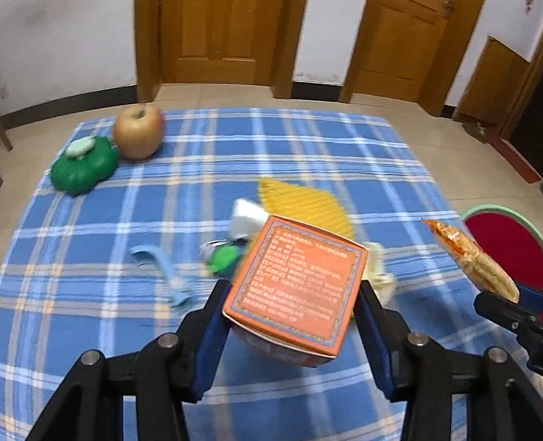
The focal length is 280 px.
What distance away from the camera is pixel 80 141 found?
270mm

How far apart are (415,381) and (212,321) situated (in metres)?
0.067

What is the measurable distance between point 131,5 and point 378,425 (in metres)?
1.817

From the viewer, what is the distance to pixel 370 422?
152 millimetres

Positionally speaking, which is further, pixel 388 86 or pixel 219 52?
pixel 388 86

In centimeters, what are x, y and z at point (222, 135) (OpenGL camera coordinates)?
(-6.7, 11.5, -36.5)

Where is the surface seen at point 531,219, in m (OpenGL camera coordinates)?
(1.669, -0.003, -1.224)

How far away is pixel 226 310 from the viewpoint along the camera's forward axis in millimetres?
94

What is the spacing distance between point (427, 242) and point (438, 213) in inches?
2.41

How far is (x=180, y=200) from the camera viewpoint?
278 mm

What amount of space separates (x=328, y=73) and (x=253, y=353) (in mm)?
1818

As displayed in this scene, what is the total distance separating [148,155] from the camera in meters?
0.312

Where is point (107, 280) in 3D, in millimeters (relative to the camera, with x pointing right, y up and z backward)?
(-142, -52, -208)

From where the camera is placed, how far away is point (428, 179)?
352mm

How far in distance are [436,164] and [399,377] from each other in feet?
5.549

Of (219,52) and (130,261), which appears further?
(219,52)

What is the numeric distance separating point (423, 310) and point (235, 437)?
189 millimetres

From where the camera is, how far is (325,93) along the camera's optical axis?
5.669 ft

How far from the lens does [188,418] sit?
147mm

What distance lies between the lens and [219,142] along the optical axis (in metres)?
0.354

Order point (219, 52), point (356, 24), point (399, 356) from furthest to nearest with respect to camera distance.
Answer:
point (219, 52)
point (356, 24)
point (399, 356)

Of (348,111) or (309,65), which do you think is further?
(348,111)

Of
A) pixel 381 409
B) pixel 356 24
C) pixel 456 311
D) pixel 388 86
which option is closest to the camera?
pixel 381 409
